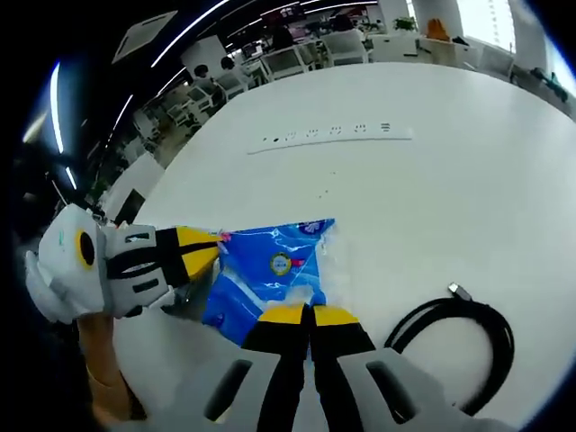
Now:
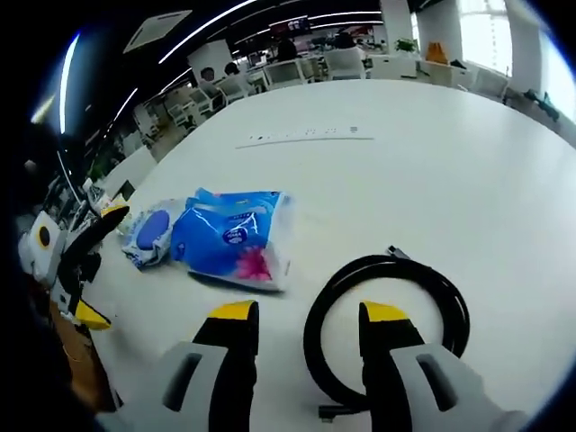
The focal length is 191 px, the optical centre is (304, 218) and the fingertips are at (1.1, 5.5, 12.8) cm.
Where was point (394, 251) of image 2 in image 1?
[456, 289]
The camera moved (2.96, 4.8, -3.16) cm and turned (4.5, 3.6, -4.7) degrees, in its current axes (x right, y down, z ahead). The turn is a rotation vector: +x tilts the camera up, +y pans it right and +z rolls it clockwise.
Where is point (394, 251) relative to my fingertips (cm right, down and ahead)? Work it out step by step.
Same point in image 1: (456, 289)
Lens distortion: too large to triangulate
Depth ≈ 15.3 cm
Right of the camera ≈ 8.0 cm
Down from the camera ≈ 2.9 cm
Offset = (right, down, depth) - fingertips = (8.0, 2.9, 15.3) - (1.1, 5.5, 12.8) = (6.9, -2.6, 2.5) cm
Between the fingers? no
